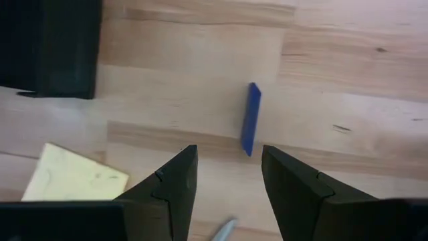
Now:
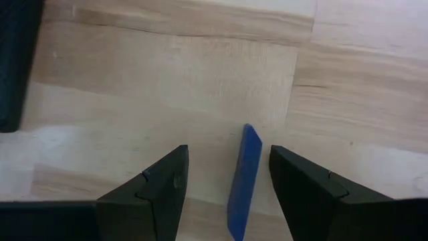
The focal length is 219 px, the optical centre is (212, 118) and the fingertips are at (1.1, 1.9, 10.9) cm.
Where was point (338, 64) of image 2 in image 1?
[312, 38]
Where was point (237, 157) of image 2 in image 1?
[245, 105]
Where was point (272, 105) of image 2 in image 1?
[267, 69]
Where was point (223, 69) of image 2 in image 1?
[234, 46]
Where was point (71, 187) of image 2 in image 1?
[136, 134]
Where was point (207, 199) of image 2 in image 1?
[226, 135]
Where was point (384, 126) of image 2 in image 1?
[342, 79]
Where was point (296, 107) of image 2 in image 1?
[283, 69]
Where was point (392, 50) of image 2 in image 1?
[348, 26]
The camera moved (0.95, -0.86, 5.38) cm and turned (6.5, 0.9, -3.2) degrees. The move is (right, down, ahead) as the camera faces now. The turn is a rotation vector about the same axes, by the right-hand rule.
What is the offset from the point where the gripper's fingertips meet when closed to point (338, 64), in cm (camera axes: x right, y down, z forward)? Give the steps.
In image 1: (312, 38)
Lens distortion: small
With the camera's turn undone = (312, 38) rotated by (-6.5, -0.9, 3.2) degrees = (308, 71)
Shift in x = 308 - 338 = -30 px
Pixels from centre = 308 - 212 = 96 px
Depth = (focal length * move right - pixels from centre * move ahead) / shift = (219 * 0.95 - 96 * 5.38) / (-30) = (208.05 - 516.48) / (-30) = -308.43 / (-30) = 10.3 cm
Right of the camera = (x - centre x) * depth / focal length = (338 - 212) * 10.3 / 219 = 5.9 cm
Down from the camera = (y - centre y) * depth / focal length = (64 - 118) * 10.3 / 219 = -2.5 cm
Offset = (right, down, depth) - fingertips = (5.9, -2.5, 10.3) - (1.1, 1.9, 10.9) = (4.8, -4.4, -0.6) cm
Would the fingertips close on that exact spot? no
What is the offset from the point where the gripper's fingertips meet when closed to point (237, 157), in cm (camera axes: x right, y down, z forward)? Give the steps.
In image 1: (245, 105)
Lens distortion: small
With the camera's turn undone = (245, 105) rotated by (-6.5, -0.9, 3.2) degrees = (241, 132)
Shift in y = 132 - 157 = -25 px
Pixels from centre = 132 - 118 = 14 px
Depth = (focal length * move down - pixels from centre * move ahead) / shift = (219 * (-0.86) - 14 * 5.38) / (-25) = (-188.34 - 75.32) / (-25) = -263.66 / (-25) = 10.5 cm
Right of the camera = (x - centre x) * depth / focal length = (237 - 212) * 10.5 / 219 = 1.2 cm
Down from the camera = (y - centre y) * depth / focal length = (157 - 118) * 10.5 / 219 = 1.9 cm
Offset = (right, down, depth) - fingertips = (1.2, 1.9, 10.5) - (1.1, 1.9, 10.9) = (0.1, 0.0, -0.4) cm
Would the fingertips close on that exact spot? yes
